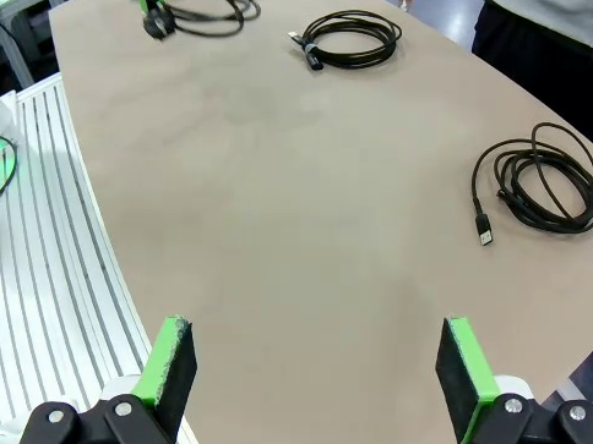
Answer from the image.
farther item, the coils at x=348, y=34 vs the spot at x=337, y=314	coils at x=348, y=34
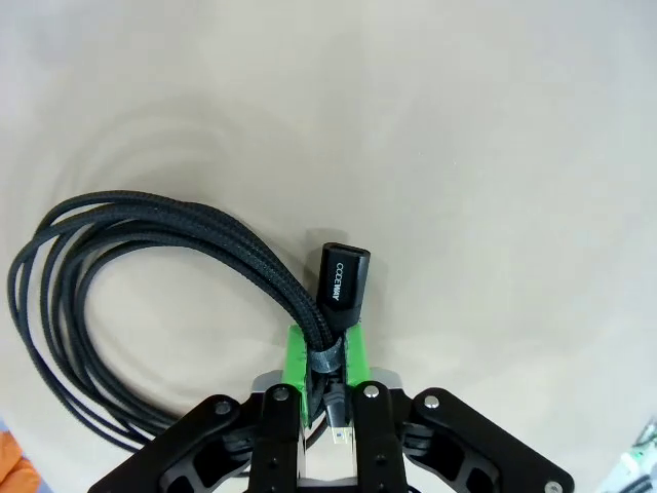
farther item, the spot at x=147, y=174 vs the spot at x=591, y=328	spot at x=591, y=328
